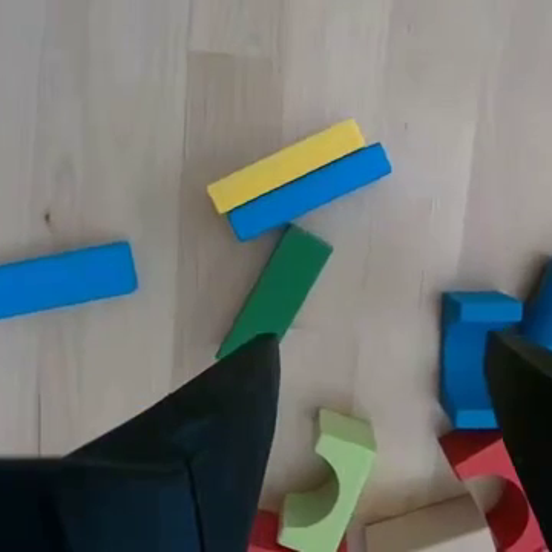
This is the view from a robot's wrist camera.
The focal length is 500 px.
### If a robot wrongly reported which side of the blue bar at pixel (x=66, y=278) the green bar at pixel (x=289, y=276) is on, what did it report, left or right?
left

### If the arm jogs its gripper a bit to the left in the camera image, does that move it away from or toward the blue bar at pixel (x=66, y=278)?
toward

